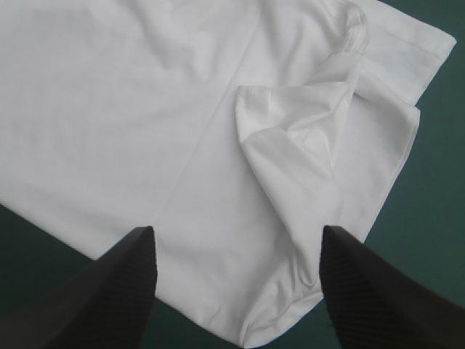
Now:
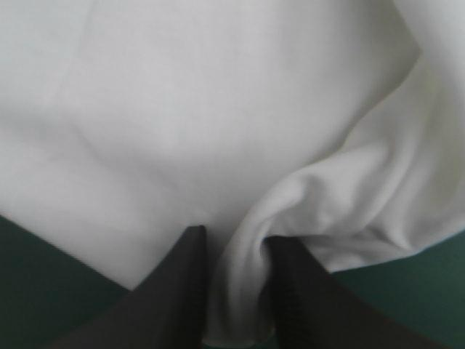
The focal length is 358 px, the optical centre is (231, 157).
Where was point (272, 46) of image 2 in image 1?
[233, 213]
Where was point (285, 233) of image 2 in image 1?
moved
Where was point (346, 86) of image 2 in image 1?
[257, 227]
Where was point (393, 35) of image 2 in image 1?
[271, 211]
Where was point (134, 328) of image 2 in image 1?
on the gripper
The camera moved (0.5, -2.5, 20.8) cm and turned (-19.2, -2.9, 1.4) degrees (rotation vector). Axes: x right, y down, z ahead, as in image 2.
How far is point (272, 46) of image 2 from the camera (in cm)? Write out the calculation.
Same point in image 1: (233, 213)
Lens distortion: small
Without the rotation = (233, 213) rotated by (19.2, 2.9, -1.4) degrees = (251, 92)
Disparity in y = 92 - 46 = 46 px
Pixels from centre = 92 - 157 = -65 px
Depth = (focal length * move down - pixels from centre * move ahead) / disparity = (358 * (-2.5) - (-65) * 20.8) / 46 = (-895 - (-1352)) / 46 = 457 / 46 = 9.9 cm
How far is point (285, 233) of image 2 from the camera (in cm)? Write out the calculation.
Same point in image 1: it moved, so can't triangulate
Depth ≈ 11.0 cm
